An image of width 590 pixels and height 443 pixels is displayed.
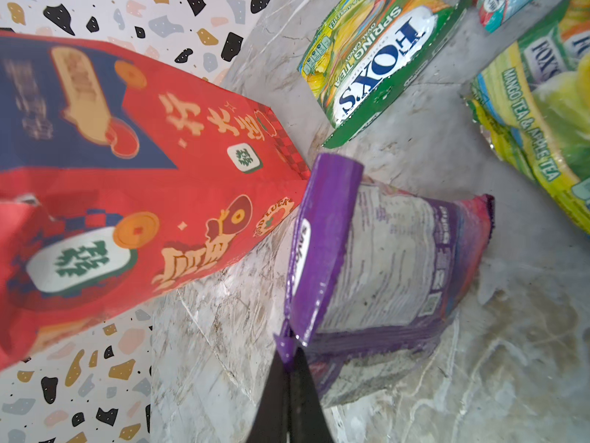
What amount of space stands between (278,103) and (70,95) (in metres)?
0.268

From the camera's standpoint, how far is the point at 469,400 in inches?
6.41

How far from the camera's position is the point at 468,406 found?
0.534 ft

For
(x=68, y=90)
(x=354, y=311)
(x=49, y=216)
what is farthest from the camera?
(x=68, y=90)

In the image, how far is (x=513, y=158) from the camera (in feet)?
0.482

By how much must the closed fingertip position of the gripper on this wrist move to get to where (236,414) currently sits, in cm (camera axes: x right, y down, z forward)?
(-7.7, 18.9, 23.4)

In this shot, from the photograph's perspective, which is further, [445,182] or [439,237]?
[445,182]

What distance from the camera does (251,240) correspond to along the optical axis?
0.892ft

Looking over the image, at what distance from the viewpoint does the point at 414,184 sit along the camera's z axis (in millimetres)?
207

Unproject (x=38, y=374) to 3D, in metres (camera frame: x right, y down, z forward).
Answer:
(-0.536, 0.298, 0.504)

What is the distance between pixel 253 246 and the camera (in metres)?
0.288

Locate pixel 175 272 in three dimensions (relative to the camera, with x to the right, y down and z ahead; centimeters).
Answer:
(-9.2, 3.7, 18.8)

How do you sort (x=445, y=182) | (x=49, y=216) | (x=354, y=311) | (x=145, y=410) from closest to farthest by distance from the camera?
1. (x=354, y=311)
2. (x=49, y=216)
3. (x=445, y=182)
4. (x=145, y=410)

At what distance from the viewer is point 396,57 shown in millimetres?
195

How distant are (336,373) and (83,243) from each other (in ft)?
0.453

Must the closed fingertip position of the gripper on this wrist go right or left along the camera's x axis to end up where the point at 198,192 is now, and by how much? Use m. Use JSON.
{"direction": "left", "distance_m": 0.065}

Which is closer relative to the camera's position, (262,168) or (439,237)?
(439,237)

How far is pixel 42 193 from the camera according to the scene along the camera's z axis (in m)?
0.109

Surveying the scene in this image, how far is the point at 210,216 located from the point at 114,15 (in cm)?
48.4

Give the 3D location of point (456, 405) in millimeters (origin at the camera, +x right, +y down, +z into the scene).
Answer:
(107, 113, 167)

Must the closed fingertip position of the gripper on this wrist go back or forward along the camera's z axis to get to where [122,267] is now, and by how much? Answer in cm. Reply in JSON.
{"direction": "forward", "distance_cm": 5.2}

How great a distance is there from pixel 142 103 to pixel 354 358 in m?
0.195

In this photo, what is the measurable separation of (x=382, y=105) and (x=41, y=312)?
10.43 inches

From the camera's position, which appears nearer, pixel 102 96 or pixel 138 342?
pixel 102 96

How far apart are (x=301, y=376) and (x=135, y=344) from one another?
2.425 ft

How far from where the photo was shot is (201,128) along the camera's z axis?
0.198 m

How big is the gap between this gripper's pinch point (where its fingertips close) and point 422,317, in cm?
6.4
